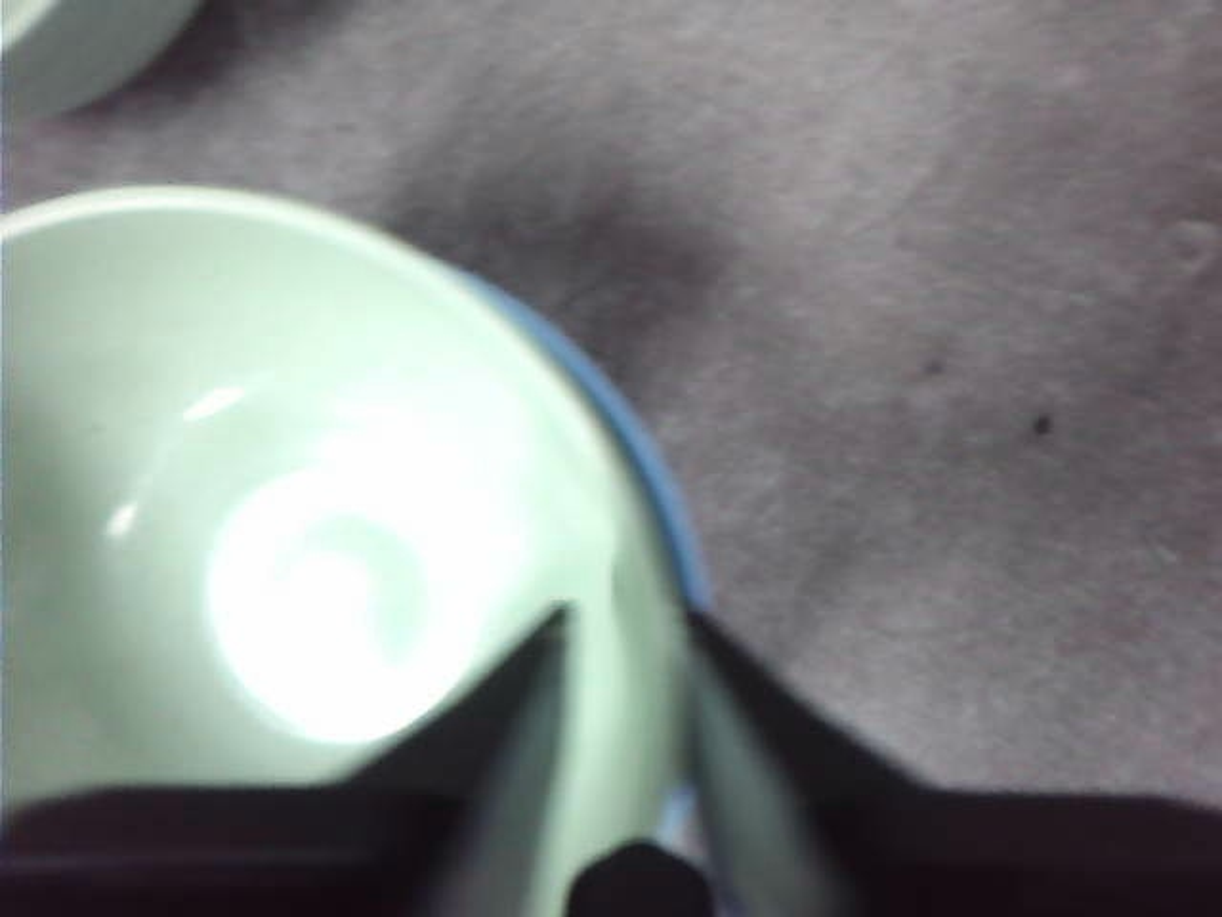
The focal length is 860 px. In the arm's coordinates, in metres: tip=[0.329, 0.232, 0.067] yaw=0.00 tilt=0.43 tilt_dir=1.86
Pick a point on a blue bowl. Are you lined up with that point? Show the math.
Blue bowl: at (659, 497)
Going straight down, the gripper lands at: (625, 621)
Gap right in the image ≈ 0.005 m
Gap up in the image ≈ 0.020 m
Image right, in the arm's axes = (cos(yaw), sin(yaw)) = (cos(0.00), sin(0.00)) = (1.000, 0.000)
Image up, in the arm's axes = (-sin(yaw), cos(yaw)) = (0.000, 1.000)
Move = gap right × image right + gap up × image up = 0.005 × (1.000, 0.000) + 0.020 × (0.000, 1.000) = (0.005, 0.020) m
Target = tip + move = (0.329, 0.232) + (0.005, 0.020) = (0.334, 0.252) m
Length of the move = √(0.005² + 0.020²) = 0.021 m
Lined up (within 0.02 m)? 0.021 ≥ 0.02, so no
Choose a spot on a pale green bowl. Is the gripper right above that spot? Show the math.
Pale green bowl: at (327, 518)
Going straight down, the gripper lands at: (625, 621)
Gap right in the image ≈ -0.069 m
Gap up in the image ≈ 0.014 m
Image right, in the arm's axes = (cos(yaw), sin(yaw)) = (cos(0.00), sin(0.00)) = (1.000, 0.000)
Image up, in the arm's axes = (-sin(yaw), cos(yaw)) = (0.000, 1.000)
Move = gap right × image right + gap up × image up = -0.069 × (1.000, 0.000) + 0.014 × (0.000, 1.000) = (-0.069, 0.014) m
Target = tip + move = (0.329, 0.232) + (-0.069, 0.014) = (0.260, 0.246) m
Length of the move = √((-0.069)² + 0.014²) = 0.070 m
Lined up (within 0.02 m)? 0.070 ≥ 0.02, so no
